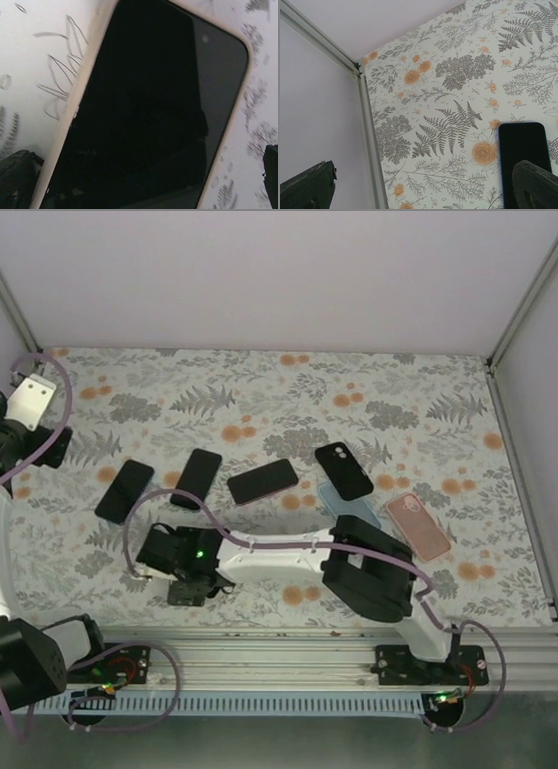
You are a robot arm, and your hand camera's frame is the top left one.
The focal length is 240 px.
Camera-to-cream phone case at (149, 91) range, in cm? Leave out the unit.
10.5
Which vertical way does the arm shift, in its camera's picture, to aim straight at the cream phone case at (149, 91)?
up
